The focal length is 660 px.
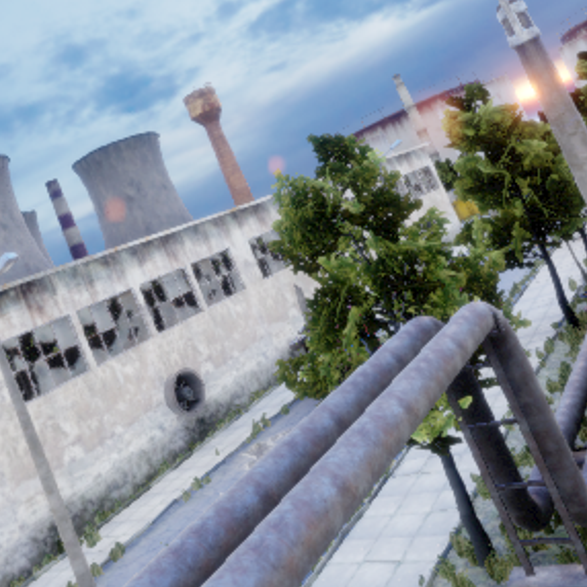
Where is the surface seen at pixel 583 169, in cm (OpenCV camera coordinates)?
(269, -122, 649)

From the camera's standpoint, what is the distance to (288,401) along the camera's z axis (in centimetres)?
3353

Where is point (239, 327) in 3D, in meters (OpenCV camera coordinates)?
(-3.21, 1.68, 37.06)

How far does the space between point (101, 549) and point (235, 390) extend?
1259cm

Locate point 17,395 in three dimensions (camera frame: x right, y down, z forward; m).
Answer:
(-8.71, 3.12, 20.37)

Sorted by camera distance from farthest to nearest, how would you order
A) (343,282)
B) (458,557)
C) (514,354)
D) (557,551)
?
(458,557) > (557,551) > (343,282) > (514,354)

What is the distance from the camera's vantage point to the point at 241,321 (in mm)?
37332

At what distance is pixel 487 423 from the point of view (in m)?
12.5

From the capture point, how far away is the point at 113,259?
3089 centimetres

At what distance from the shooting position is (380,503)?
1936cm

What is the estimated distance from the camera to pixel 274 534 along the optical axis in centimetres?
633

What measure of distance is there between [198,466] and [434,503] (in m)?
13.2

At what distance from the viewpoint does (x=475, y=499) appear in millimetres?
17683

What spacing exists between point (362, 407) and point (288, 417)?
70.1 feet

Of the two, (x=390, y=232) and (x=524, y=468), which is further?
(x=524, y=468)

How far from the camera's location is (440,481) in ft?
63.4

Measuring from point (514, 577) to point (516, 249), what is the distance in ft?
48.8

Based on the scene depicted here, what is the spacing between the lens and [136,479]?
95.0ft

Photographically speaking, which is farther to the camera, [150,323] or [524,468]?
[150,323]

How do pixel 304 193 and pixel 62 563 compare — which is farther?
pixel 62 563

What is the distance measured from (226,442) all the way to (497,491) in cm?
1937

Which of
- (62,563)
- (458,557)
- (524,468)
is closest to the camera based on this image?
(458,557)

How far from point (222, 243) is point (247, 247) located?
86.3 inches
